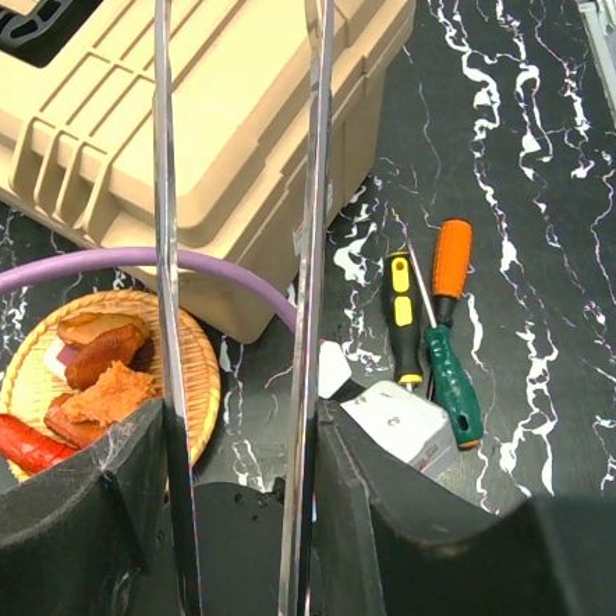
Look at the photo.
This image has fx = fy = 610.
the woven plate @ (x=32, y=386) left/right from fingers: left: 180 millimeters
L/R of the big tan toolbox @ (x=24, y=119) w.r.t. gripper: left
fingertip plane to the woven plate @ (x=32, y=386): 203 millimeters
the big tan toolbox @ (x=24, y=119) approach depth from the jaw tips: 209 millimeters
